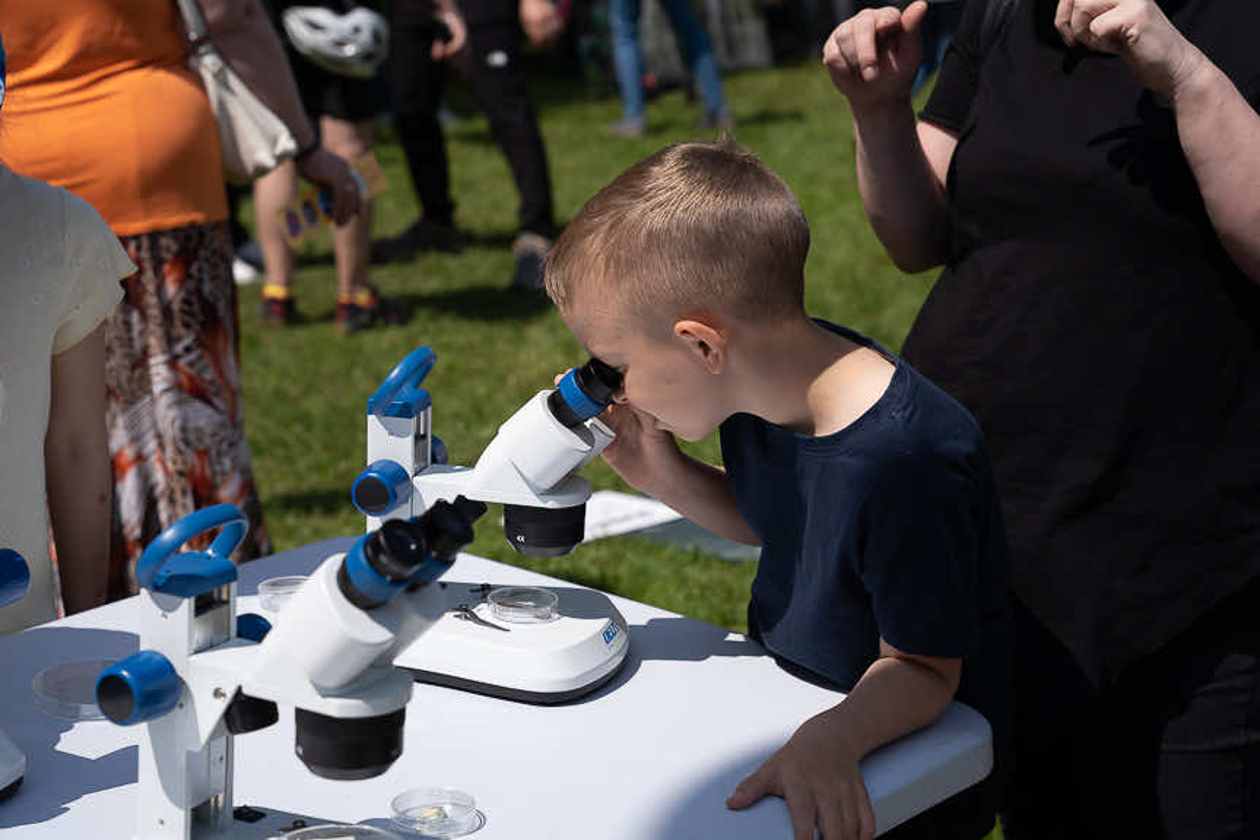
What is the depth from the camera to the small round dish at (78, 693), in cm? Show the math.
Edges: (36, 694), (115, 661)
Actual size parallel to the image plane ≈ 8.6 cm
Size in pixels = √((115 - 36)² + (694 - 661)²) = 86 px
Focal length ≈ 1450 px
Distance = focal length × actual size / size in pixels = 1450 × 8.6 / 86 = 145.0 cm
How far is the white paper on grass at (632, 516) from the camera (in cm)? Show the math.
Edges: (584, 535), (681, 516)
Actual size parallel to the image plane ≈ 28.0 cm
Size in pixels = √((681 - 584)² + (535 - 516)²) = 99 px
Distance = focal length × actual size / size in pixels = 1450 × 28.0 / 99 = 410.1 cm
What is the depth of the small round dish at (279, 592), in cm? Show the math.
Edges: (302, 575), (267, 613)
Actual size parallel to the image plane ≈ 6.0 cm
Size in pixels = √((302 - 267)² + (613 - 575)²) = 52 px
Distance = focal length × actual size / size in pixels = 1450 × 6.0 / 52 = 167.3 cm
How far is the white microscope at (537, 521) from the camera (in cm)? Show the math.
Edges: (426, 347), (426, 682)
Actual size parallel to the image plane ≈ 34.8 cm
Size in pixels = 682 - 347 = 335 px
Distance = focal length × actual size / size in pixels = 1450 × 34.8 / 335 = 150.6 cm
